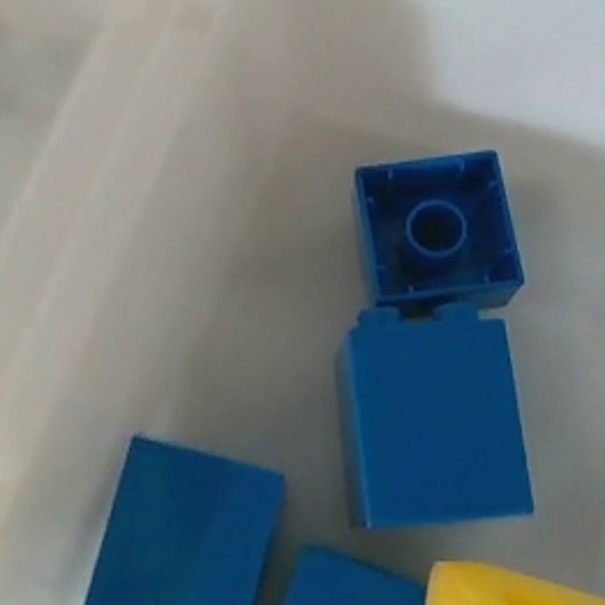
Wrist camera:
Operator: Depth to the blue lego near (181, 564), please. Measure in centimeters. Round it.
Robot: That's 18 centimeters.
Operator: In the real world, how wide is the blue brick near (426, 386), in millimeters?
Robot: Somewhere near 33 millimeters.
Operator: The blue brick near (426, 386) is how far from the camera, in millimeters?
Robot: Roughly 179 millimeters.
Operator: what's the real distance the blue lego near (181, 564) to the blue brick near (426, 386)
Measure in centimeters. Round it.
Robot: 6 centimeters
